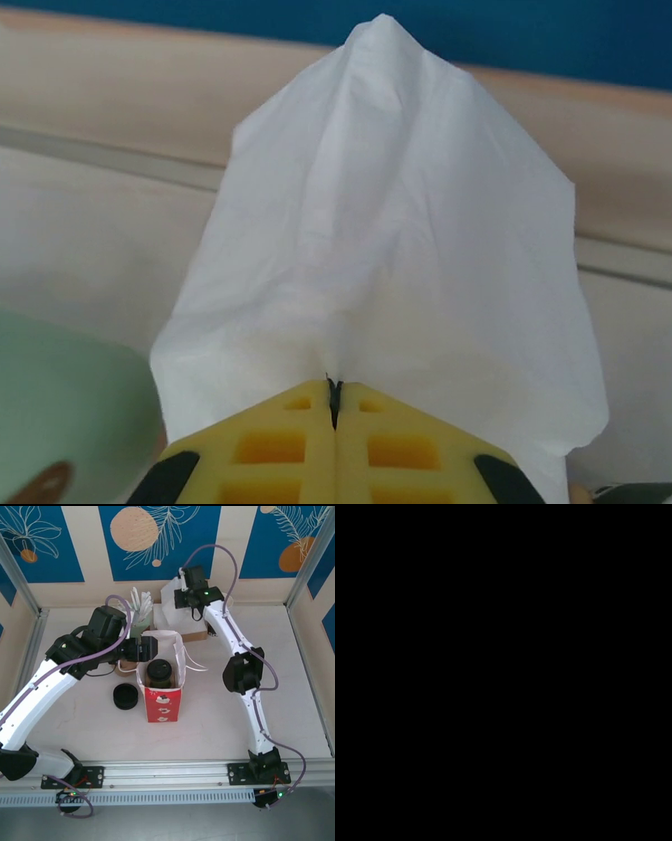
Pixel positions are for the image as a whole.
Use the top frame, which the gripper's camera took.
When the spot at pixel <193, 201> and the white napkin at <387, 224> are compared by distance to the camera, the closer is the white napkin at <387, 224>.
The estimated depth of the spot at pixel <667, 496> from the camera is 17.3 cm.
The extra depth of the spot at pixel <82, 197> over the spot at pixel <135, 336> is 4.8 cm.
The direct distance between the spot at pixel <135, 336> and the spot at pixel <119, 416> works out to 8.8 cm.
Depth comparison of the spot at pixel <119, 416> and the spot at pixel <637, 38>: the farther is the spot at pixel <119, 416>.
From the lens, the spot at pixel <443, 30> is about 19.8 cm away.
